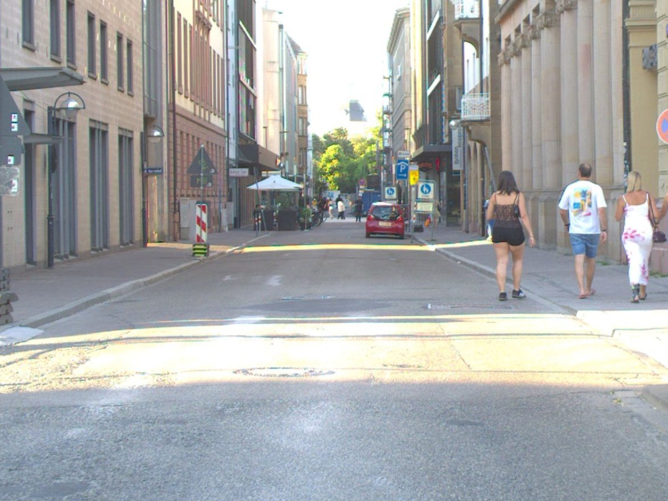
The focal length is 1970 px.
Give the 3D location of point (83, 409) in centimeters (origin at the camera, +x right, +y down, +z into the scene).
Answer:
(-171, 108, 1353)

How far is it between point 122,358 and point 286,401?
403 cm

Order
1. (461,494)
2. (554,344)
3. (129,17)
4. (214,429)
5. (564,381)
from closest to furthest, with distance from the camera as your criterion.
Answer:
(461,494) → (214,429) → (564,381) → (554,344) → (129,17)

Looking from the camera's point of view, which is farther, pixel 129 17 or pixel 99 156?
pixel 129 17

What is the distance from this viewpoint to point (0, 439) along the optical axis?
12.2 m

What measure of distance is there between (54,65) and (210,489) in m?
31.4

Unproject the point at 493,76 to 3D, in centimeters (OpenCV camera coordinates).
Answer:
(627, -678, 7731)

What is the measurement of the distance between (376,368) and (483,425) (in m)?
3.38

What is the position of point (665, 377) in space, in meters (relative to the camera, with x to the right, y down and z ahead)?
(2.64, 1.00, 15.64)

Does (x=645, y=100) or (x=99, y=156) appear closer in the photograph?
(x=645, y=100)

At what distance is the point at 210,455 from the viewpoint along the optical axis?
439 inches

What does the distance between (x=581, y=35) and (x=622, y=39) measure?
6221 millimetres

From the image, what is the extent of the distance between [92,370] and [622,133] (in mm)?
24111

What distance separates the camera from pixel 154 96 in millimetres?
59433

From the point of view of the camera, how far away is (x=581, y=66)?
45065mm

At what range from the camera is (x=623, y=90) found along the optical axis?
38902 millimetres

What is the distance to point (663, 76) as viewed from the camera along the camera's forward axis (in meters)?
35.1

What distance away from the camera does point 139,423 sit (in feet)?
42.0

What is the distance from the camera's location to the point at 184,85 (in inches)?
2724

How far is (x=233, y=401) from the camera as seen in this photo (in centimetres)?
1375

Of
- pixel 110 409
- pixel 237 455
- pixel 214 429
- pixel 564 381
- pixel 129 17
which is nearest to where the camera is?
pixel 237 455

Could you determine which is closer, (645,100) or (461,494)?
(461,494)

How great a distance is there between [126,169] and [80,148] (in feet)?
27.5
